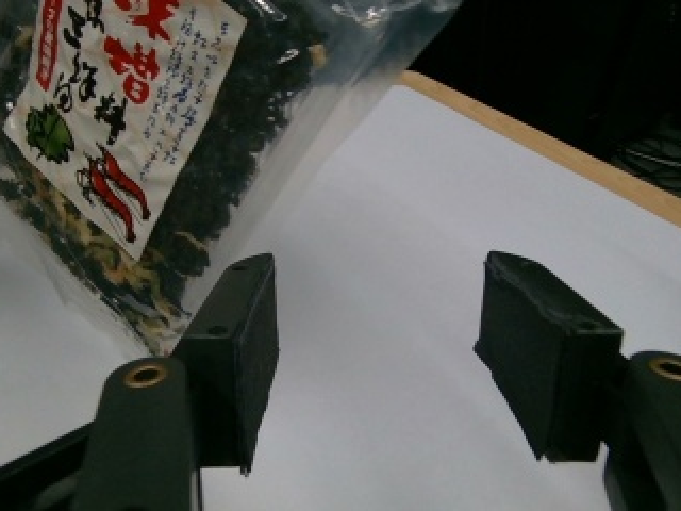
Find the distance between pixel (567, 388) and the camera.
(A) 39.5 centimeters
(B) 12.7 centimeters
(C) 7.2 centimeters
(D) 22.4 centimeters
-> C
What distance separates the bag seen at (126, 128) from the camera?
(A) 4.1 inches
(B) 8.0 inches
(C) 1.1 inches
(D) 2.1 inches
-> B
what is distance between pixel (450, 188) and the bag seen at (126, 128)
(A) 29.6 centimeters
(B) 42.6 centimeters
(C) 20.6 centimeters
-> A
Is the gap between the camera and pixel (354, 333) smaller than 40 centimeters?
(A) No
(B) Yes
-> B
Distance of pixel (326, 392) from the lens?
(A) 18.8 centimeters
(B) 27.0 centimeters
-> B
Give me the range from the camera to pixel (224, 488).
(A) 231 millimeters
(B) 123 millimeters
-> A
